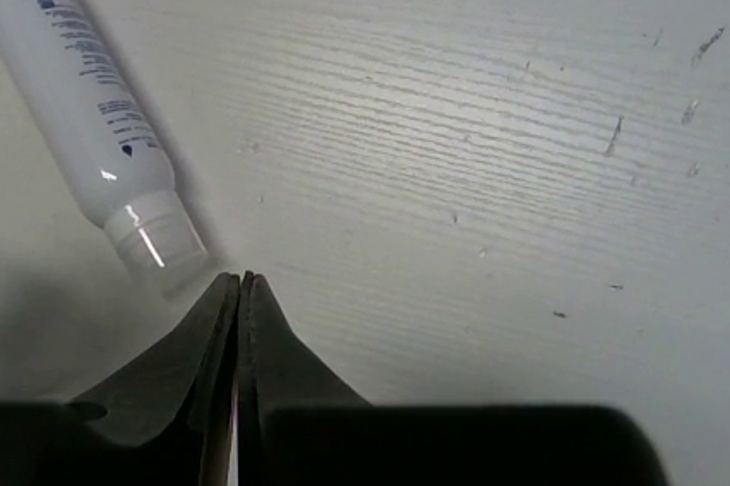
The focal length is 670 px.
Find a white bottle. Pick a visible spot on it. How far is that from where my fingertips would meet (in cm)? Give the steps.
Where the fingertips would meet: at (241, 290), depth ≈ 14.9 cm
White bottle: at (110, 158), depth ≈ 27.4 cm
Forward = object depth - fingertip depth = 27.4 - 14.9 = 12.5 cm
Right of the fingertips ≈ -5.9 cm
Down from the fingertips ≈ -4.0 cm
Straight-line distance = sqrt(forward^2 + right^2 + down^2) = sqrt(12.5^2 + (-5.9)^2 + (-4.0)^2) = 14.4 cm
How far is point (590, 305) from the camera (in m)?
0.244
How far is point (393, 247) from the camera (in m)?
0.270
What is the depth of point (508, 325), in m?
0.253
